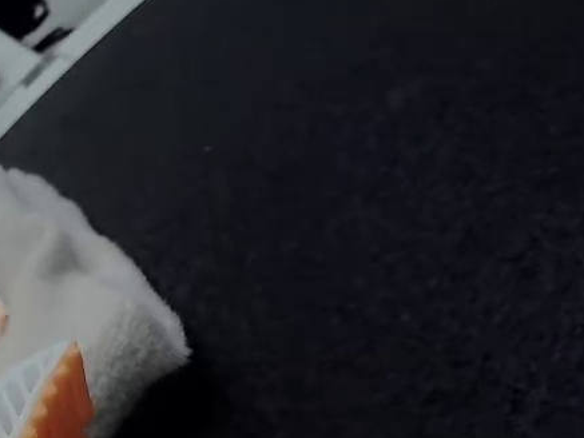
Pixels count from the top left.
The picture puts the point at x=254, y=196 at a depth of 28.4 centimeters.
The depth at the point at x=499, y=362 is 17.2 centimeters.
The distance from the camera to the point at x=144, y=142 is 38.4 centimeters.
Between the point at x=515, y=251 and the point at x=326, y=258, the greater distance from the camera belongs to the point at x=326, y=258.
Looking through the camera, the point at x=87, y=62 is about 57.6 centimeters away.
From the viewpoint of this photo, the point at x=278, y=164 is 29.0 centimeters away.
The distance of the point at x=87, y=62 from the point at x=515, y=251 is about 46.8 centimeters.
